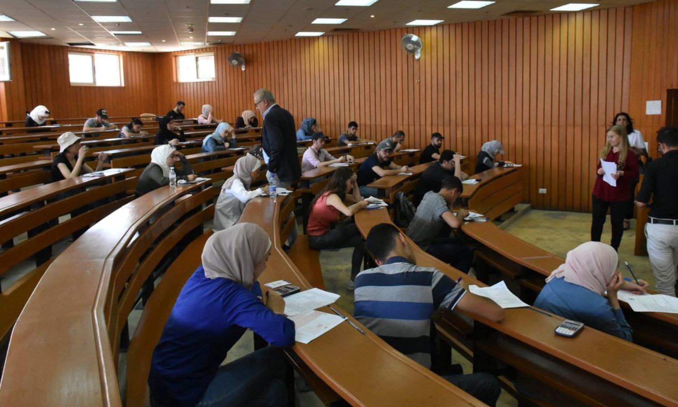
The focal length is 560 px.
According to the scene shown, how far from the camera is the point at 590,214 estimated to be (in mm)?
9508

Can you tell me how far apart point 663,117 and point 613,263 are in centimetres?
700

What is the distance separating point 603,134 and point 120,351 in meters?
8.52

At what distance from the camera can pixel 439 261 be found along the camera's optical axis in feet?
11.8

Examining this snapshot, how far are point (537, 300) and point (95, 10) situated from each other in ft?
30.4

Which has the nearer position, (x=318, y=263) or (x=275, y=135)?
(x=318, y=263)

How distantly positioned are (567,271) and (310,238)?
8.52ft

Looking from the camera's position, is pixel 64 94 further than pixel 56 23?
Yes

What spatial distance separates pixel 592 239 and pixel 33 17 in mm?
10099

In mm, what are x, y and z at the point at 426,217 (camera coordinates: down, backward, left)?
(123, -4812, -753)

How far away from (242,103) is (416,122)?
523cm

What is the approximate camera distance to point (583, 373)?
236cm

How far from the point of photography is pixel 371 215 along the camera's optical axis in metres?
5.02

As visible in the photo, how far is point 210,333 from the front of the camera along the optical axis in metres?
2.27

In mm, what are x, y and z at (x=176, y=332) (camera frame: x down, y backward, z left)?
(528, -2295, 669)

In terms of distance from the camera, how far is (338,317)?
2.45 meters

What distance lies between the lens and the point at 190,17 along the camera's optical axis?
10.3 metres

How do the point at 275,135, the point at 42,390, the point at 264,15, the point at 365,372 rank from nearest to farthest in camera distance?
the point at 42,390 → the point at 365,372 → the point at 275,135 → the point at 264,15

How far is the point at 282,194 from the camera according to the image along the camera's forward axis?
17.6 feet

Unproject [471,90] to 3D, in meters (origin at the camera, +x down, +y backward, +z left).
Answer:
(-2.15, -10.62, -2.52)

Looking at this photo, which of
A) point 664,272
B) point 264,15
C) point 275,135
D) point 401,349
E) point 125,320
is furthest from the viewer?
point 264,15

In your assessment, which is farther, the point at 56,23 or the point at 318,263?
the point at 56,23

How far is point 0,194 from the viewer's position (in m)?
6.66
